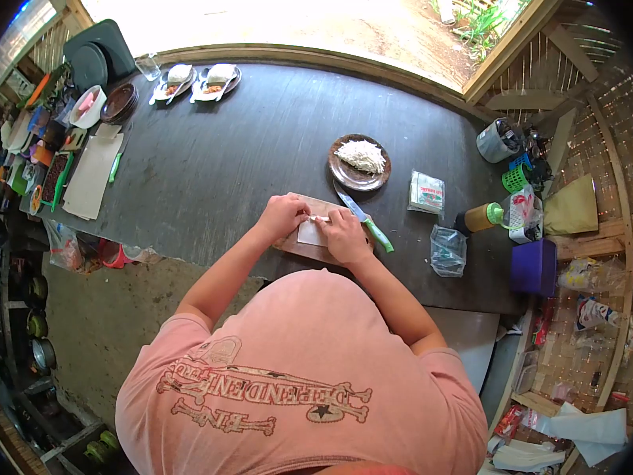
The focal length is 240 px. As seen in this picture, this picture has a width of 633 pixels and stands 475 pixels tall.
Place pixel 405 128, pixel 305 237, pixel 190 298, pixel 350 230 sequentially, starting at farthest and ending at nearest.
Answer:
pixel 405 128
pixel 305 237
pixel 350 230
pixel 190 298

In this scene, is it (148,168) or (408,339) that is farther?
(148,168)

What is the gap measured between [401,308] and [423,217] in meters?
0.35

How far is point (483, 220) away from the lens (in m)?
0.58

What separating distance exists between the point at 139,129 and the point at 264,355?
95.2cm

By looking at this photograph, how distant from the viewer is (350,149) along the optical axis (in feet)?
2.27

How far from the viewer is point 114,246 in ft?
4.09

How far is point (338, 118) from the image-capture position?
73.3 cm

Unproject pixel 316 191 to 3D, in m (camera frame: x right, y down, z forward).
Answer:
(0.000, -0.132, 0.688)

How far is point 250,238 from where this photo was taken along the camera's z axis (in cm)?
50.5

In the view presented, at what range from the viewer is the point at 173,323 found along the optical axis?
348mm

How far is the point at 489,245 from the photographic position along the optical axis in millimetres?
723

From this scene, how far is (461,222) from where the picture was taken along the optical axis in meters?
0.70

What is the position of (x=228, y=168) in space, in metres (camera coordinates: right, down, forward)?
(-0.262, -0.208, 0.674)

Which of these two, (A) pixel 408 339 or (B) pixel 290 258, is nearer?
(A) pixel 408 339

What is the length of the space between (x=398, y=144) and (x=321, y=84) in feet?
1.16

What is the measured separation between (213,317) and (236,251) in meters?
0.15

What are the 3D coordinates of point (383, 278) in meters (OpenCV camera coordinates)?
(0.149, 0.090, 0.519)

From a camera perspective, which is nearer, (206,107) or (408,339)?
(408,339)

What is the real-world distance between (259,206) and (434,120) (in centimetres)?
73.0

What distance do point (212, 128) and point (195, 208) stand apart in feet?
0.93

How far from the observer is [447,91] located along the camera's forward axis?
0.76 m

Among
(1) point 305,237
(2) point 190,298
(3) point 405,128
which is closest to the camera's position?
(2) point 190,298
